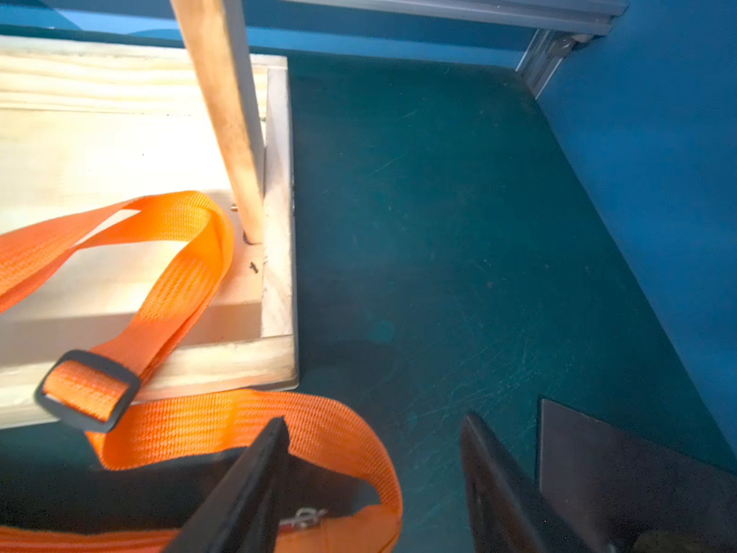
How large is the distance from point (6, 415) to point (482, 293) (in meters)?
0.275

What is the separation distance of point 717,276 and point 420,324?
23.3 centimetres

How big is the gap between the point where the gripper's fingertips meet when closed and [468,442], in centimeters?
2.5

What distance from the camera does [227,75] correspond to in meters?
0.125

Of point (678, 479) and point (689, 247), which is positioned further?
point (689, 247)

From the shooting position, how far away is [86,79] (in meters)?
0.237

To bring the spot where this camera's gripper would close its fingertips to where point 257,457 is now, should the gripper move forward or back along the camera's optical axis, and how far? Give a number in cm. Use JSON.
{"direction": "back", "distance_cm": 1.9}

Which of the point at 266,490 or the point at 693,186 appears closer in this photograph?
the point at 266,490

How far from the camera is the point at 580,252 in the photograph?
28.6 centimetres

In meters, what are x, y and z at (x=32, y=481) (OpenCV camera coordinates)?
(-0.169, 0.096, 0.158)

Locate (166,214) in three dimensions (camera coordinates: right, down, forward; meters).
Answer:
(-0.129, -0.038, 0.195)

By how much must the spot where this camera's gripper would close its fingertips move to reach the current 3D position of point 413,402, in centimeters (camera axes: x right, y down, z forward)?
(2.5, 2.9, 10.9)

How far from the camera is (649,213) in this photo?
0.286 metres

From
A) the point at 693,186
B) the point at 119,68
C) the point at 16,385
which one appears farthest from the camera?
the point at 693,186

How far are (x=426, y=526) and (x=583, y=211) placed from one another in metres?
0.296

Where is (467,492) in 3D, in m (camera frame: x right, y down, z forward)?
(0.030, 0.061, 0.097)

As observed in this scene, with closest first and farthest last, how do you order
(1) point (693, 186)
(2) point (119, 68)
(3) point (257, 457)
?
1. (3) point (257, 457)
2. (2) point (119, 68)
3. (1) point (693, 186)

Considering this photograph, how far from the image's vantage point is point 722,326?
23.8cm

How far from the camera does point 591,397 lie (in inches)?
9.01

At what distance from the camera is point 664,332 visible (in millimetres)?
265

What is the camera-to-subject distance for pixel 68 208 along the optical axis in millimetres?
219

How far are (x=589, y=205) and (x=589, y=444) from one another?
216 millimetres

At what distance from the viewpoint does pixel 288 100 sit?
0.231 m

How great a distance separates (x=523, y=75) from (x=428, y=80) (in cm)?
13.8

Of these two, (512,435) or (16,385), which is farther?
(512,435)

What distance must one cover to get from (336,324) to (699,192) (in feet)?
1.012

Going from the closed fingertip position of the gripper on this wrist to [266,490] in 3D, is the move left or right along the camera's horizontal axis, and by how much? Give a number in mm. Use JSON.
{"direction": "left", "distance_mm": 30}
